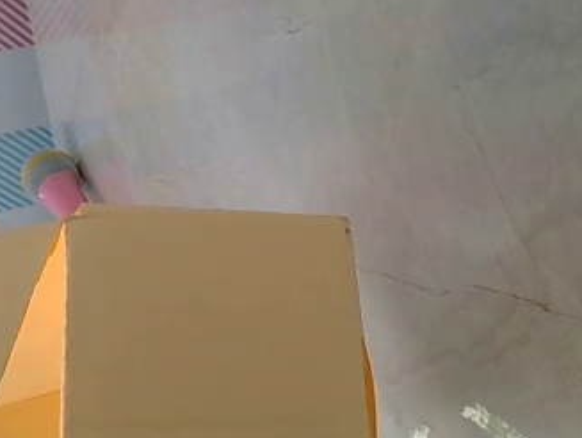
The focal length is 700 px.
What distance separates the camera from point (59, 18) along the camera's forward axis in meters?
0.550

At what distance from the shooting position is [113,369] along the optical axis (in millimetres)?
83

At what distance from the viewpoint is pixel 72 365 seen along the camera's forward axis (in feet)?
0.269

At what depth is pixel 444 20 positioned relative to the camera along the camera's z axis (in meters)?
0.182

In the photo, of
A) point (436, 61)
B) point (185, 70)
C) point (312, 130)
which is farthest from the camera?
point (185, 70)

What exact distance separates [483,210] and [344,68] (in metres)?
0.068

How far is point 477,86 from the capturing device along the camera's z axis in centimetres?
17.7

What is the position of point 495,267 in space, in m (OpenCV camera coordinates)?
(0.052, 0.013, 0.185)

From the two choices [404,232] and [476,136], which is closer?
[476,136]

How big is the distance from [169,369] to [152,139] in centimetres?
34.6

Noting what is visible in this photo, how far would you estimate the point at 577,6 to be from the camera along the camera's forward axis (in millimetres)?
149

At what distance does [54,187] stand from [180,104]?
28.4 cm

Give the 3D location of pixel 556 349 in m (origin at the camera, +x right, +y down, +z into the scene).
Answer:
(0.063, 0.032, 0.174)

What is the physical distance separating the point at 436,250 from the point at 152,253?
0.429 feet

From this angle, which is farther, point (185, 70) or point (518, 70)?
point (185, 70)

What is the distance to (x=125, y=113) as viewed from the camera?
45.4 cm

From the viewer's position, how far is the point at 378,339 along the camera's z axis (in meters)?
0.243

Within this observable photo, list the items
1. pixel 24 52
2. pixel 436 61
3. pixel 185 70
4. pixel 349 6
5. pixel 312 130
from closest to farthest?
pixel 436 61 < pixel 349 6 < pixel 312 130 < pixel 185 70 < pixel 24 52

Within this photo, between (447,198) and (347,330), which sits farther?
(447,198)

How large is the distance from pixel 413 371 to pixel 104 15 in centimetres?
31.8

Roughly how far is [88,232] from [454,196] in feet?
0.415

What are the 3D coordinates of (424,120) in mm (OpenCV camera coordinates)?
(36, -26, 197)

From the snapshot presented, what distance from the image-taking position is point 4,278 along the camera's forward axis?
0.104 meters
